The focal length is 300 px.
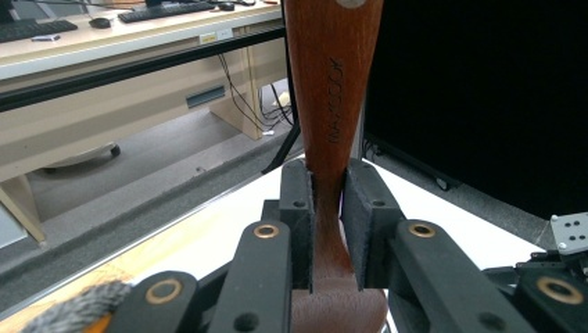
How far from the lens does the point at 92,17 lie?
1365 millimetres

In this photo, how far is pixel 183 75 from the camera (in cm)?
139.3

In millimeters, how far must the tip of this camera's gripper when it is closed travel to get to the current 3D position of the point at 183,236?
462

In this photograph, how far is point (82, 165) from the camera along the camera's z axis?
68.45 inches

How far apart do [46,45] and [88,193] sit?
765 mm

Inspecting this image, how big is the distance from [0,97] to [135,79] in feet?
1.775

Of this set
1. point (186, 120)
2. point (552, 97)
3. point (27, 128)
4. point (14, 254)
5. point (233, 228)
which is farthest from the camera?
point (186, 120)

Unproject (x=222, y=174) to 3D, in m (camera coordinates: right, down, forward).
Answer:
(-0.388, 0.040, 1.633)

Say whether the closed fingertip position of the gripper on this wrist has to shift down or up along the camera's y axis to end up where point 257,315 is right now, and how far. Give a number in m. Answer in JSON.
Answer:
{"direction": "down", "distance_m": 0.016}

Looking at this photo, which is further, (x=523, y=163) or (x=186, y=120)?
(x=186, y=120)

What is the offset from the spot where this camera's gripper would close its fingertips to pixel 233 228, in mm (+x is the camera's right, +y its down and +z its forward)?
(-113, 98, 402)

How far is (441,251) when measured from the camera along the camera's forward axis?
2.43 inches

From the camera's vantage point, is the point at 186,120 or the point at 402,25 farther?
the point at 186,120

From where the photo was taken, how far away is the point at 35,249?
4.161 feet

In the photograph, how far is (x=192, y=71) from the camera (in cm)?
140.8

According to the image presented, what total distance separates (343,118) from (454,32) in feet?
3.917

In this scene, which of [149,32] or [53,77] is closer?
[53,77]

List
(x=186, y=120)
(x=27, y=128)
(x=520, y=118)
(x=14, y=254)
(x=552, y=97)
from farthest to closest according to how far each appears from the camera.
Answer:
(x=186, y=120) → (x=14, y=254) → (x=27, y=128) → (x=520, y=118) → (x=552, y=97)

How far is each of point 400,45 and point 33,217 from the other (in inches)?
68.72

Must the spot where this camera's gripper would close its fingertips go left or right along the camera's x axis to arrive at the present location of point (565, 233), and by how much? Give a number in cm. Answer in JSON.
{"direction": "right", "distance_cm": 26.3}

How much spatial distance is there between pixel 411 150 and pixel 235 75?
96.1cm

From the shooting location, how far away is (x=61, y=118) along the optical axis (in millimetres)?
1164

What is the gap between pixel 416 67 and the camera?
121.2 cm

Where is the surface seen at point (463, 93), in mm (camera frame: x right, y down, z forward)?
(634, -273, 1118)

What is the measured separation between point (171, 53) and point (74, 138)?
0.595 m

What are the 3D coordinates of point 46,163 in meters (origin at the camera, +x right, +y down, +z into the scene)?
(-1.001, -0.015, 1.205)

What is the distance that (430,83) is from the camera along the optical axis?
1.201m
